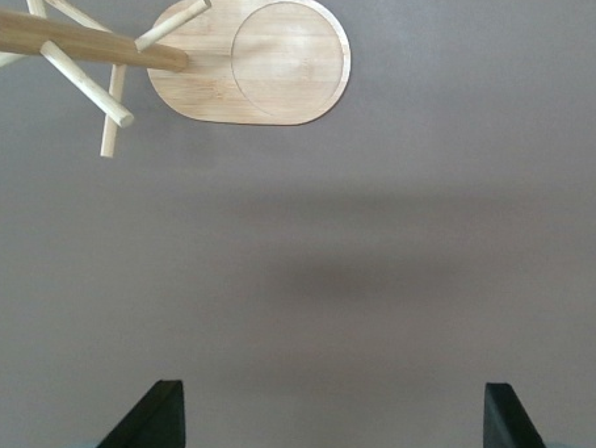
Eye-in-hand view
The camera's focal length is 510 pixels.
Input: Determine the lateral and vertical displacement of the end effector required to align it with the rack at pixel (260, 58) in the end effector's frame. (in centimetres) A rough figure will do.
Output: Left: 10 centimetres and up: 18 centimetres
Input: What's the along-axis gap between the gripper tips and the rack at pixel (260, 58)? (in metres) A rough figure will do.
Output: 0.39 metres
